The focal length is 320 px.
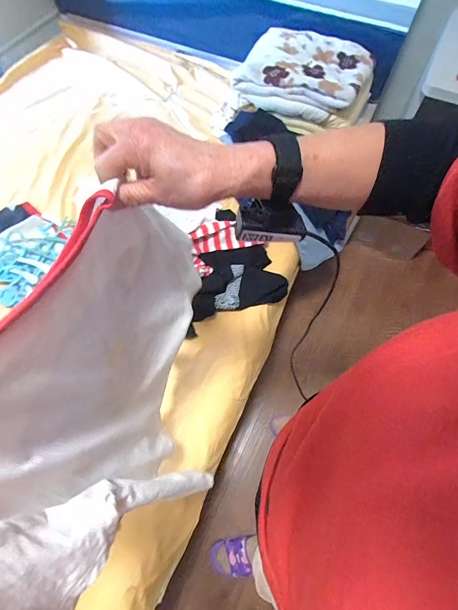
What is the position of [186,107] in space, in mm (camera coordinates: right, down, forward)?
(-169, -780, 1249)

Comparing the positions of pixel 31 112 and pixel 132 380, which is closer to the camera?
pixel 132 380

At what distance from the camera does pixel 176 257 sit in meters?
0.429

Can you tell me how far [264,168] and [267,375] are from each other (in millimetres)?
1082

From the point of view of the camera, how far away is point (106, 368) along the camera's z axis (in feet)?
1.222

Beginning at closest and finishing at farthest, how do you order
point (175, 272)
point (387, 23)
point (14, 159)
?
point (175, 272) → point (387, 23) → point (14, 159)

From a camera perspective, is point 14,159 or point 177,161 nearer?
point 177,161

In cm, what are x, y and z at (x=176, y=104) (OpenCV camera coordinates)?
(-20.6, -78.5, 124.1)

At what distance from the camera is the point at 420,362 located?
200 millimetres

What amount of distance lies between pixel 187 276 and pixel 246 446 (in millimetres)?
914

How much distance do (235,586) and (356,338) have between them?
954 mm

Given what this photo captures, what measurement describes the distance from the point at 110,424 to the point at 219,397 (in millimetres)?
421

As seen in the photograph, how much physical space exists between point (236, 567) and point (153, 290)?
999 mm

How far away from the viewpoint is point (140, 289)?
0.385 m

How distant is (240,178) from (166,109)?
50.03 inches

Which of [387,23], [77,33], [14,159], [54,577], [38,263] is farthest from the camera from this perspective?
[77,33]

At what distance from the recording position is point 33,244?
3.161 ft

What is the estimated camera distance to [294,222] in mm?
320

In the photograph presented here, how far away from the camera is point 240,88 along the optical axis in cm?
103.2

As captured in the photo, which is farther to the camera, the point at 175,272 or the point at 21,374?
the point at 175,272

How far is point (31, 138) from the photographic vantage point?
1287 mm

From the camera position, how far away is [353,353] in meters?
1.298

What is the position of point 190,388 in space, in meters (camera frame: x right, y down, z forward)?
(-0.097, 0.212, 0.801)
